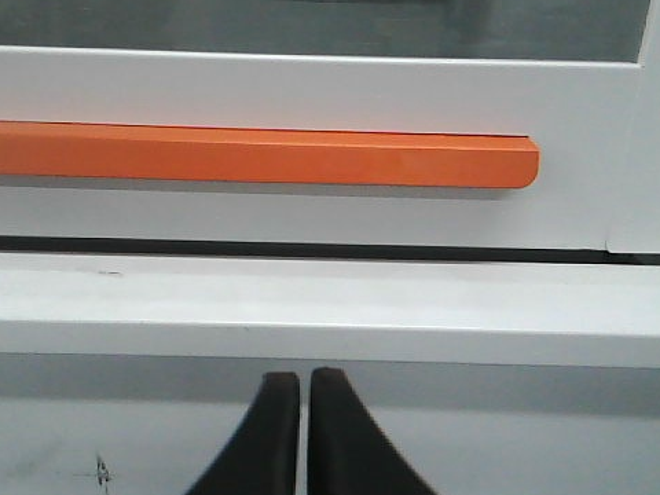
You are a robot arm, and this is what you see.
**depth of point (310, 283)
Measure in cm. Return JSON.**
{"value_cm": 36.4}

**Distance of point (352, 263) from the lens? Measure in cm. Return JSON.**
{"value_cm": 38.5}

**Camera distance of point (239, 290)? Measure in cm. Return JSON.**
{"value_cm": 35.5}

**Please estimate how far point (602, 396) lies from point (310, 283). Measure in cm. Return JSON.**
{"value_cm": 16.6}

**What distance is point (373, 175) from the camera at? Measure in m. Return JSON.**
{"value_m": 0.352}

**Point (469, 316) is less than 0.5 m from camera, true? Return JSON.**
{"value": true}

